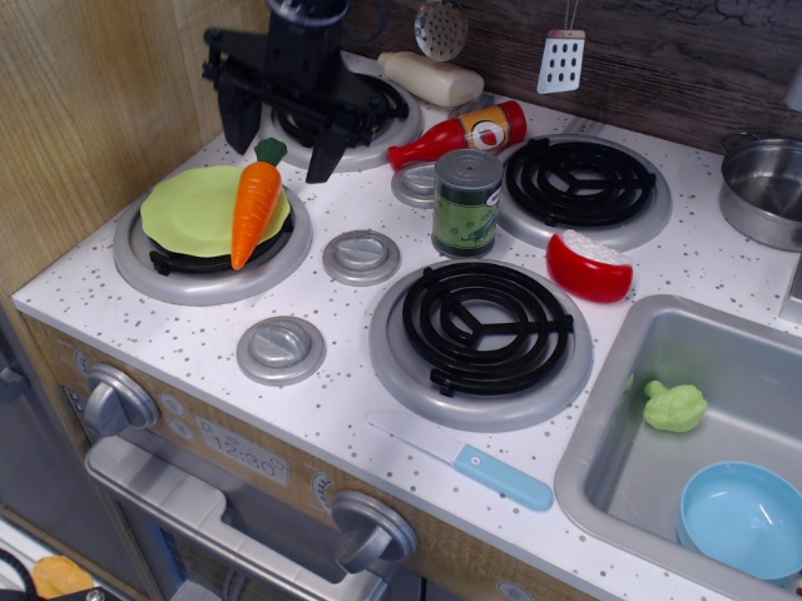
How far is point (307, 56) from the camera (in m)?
0.39
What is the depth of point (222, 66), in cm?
42.3
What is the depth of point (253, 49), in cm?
41.0
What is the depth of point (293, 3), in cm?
36.5
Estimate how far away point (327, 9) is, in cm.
36.8
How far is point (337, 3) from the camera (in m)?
0.37
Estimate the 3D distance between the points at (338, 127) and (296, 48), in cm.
4.9
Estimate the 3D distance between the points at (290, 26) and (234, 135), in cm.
9.7
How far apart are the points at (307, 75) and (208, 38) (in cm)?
6.0
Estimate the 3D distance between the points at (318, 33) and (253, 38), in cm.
6.3
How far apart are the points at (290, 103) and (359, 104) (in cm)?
4.3
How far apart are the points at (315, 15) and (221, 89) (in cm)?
8.2
